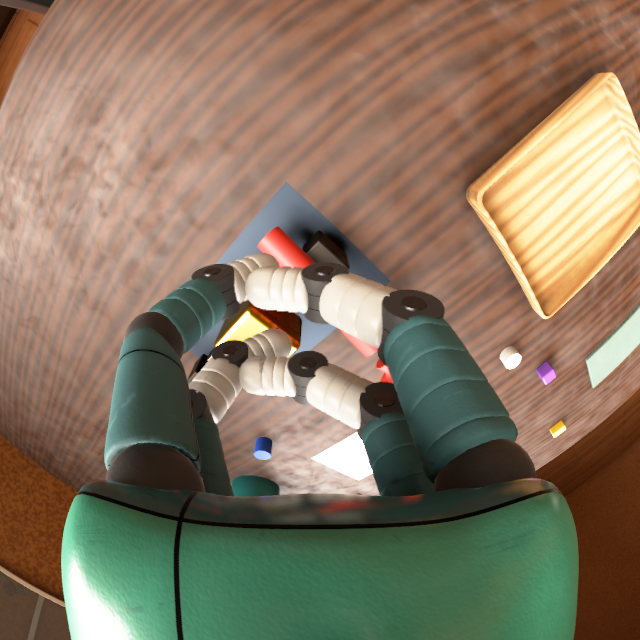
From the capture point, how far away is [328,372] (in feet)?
0.370

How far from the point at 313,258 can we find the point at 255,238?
0.056m

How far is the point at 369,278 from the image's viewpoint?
0.843ft

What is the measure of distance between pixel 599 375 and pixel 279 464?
0.509 meters

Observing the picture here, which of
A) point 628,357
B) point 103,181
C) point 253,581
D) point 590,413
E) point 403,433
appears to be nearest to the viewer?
point 253,581

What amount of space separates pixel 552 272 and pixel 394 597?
33.0 cm

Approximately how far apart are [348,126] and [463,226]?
0.124 metres

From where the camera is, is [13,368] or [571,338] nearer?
[571,338]

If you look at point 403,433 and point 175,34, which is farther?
point 175,34

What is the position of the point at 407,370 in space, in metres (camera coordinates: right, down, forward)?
(0.019, 0.011, 0.064)

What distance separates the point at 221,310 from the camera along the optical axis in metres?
0.101

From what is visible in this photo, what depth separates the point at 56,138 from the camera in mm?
173

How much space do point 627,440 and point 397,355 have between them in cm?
438.3

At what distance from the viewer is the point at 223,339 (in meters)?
0.217

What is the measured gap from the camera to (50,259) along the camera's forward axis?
23.6cm

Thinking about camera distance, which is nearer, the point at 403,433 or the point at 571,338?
the point at 403,433

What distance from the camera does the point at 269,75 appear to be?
0.557ft

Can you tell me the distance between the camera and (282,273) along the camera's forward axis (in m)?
0.103

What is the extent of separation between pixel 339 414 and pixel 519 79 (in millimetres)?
285

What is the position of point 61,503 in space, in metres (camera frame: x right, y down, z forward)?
(-0.960, 0.682, 0.703)

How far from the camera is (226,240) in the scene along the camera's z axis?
238 millimetres

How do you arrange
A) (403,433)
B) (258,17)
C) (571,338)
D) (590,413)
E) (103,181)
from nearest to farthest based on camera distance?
(403,433), (258,17), (103,181), (571,338), (590,413)

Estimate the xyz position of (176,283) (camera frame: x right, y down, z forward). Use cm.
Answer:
(-13.0, -3.3, 25.7)
